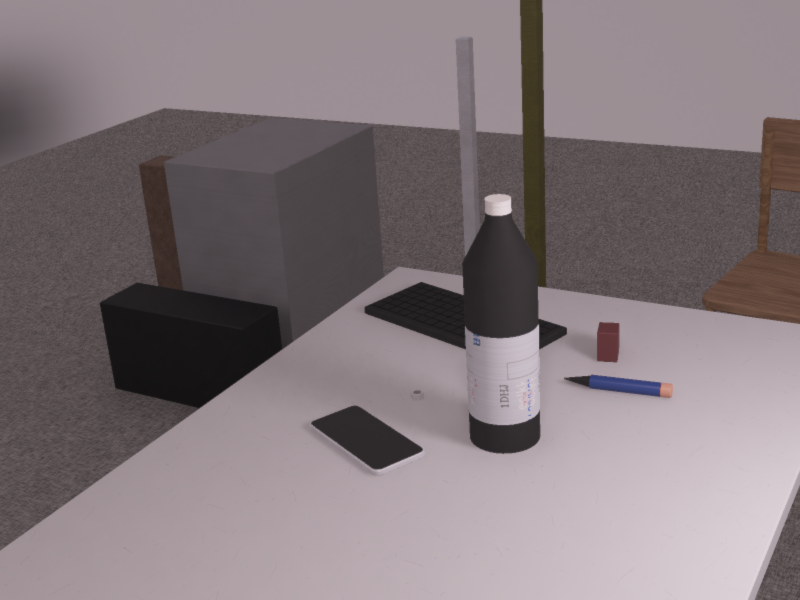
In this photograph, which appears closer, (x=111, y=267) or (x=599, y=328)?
(x=599, y=328)

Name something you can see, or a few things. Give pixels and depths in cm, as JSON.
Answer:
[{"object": "block", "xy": [608, 342], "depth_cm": 153.6}, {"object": "marker", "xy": [624, 385], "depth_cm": 145.3}]

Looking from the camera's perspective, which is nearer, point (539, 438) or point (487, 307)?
point (487, 307)

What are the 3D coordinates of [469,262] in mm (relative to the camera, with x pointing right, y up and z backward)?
(80, 43, -1273)

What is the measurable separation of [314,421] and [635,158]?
181.45 inches

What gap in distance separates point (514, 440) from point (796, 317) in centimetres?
168.6

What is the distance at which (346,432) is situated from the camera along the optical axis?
4.583 ft

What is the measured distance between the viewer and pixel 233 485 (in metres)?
1.31

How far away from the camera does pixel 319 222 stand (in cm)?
355.4

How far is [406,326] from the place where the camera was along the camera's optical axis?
1.69 metres

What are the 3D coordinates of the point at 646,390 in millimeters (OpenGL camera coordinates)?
(322, -118, -1443)

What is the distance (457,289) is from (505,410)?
53.2 cm

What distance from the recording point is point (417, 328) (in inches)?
65.95

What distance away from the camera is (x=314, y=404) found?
4.884 ft

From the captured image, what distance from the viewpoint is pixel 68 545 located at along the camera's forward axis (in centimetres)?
122.2

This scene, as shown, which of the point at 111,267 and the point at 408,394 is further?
the point at 111,267

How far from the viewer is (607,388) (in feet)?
4.80

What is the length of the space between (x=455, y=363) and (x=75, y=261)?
3.61 metres
